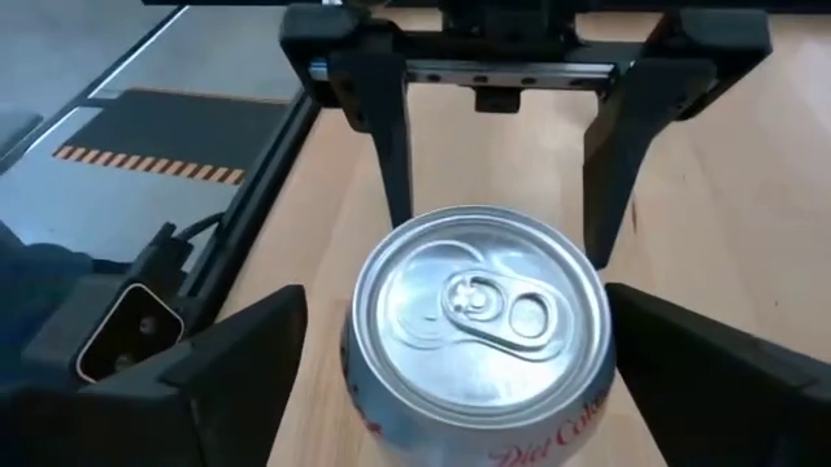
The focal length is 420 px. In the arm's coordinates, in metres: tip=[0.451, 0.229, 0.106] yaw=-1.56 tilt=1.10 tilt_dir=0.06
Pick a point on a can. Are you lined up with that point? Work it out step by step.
Can: pixel (477, 354)
Where the gripper would land if lowered vertically: (454, 305)
Gap right in the picture ≈ 0.004 m
Gap up in the picture ≈ -0.020 m
Picture right, in the arm's axes = (cos(yaw), sin(yaw)) = (cos(-1.56), sin(-1.56)) = (0.011, -1.000)
Picture up, in the arm's axes = (-sin(yaw), cos(yaw)) = (1.000, 0.011)
Move = gap right · picture right + gap up · picture up = 0.004 · (0.011, -1.000) + (-0.020) · (1.000, 0.011) = (-0.020, -0.004) m
Target = tip + move = (0.451, 0.229) + (-0.020, -0.004) = (0.431, 0.225) m
Distance to move = √((-0.020)² + (-0.004)²) = 0.02040 m
Lined up (within 0.02 m)? 0.02040 ≥ 0.02, so no
